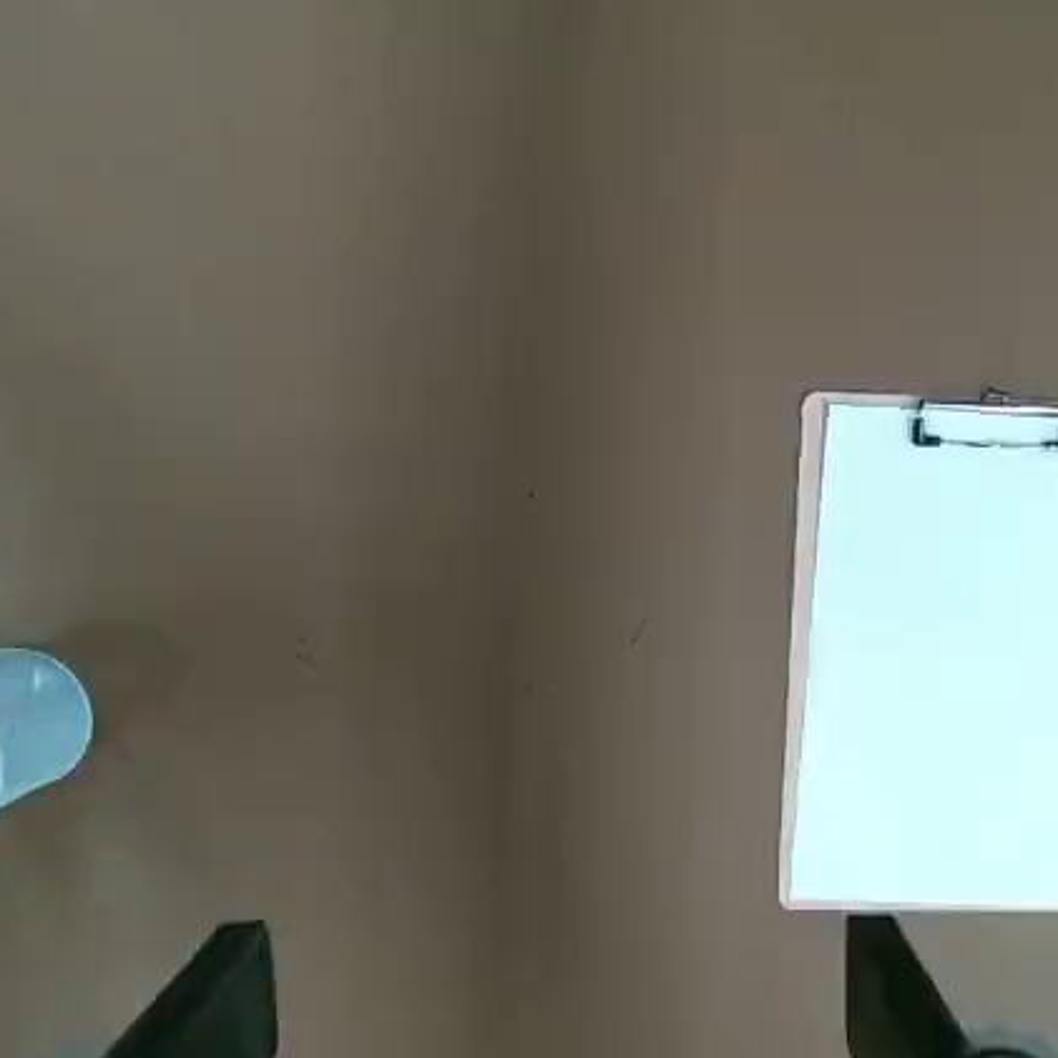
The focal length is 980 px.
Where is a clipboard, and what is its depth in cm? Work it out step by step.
Position in the image: (983, 539)
Opposite edges: (965, 909), (991, 389)
Apparent span = √((991 − 965)² + (909 − 389)²) = 521 px
True span ≈ 31.6 cm
Depth = focal length × true span ÷ apparent span = 980 × 31.6 ÷ 521 = 59.4 cm
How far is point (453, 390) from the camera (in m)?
0.554
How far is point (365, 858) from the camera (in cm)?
57.6
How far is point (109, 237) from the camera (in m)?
0.537
